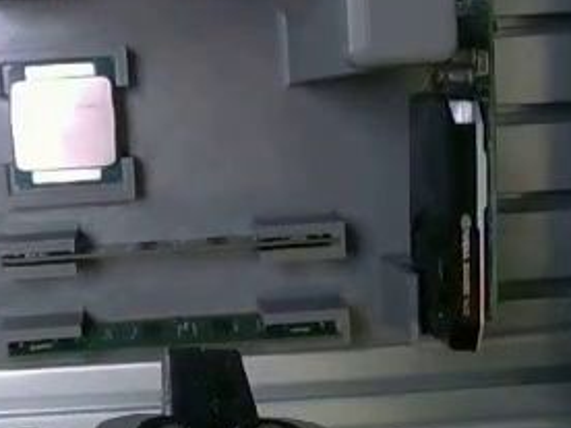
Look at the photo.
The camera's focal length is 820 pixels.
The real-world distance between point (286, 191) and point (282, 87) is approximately 1.8 inches.
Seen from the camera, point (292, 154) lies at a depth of 14.0 inches.
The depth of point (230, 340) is 13.6 inches.
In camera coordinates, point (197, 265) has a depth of 14.0 inches.
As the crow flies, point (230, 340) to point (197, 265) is 1.4 inches.
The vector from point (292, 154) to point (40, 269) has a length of 4.6 inches.
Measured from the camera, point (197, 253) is 14.0 inches away.
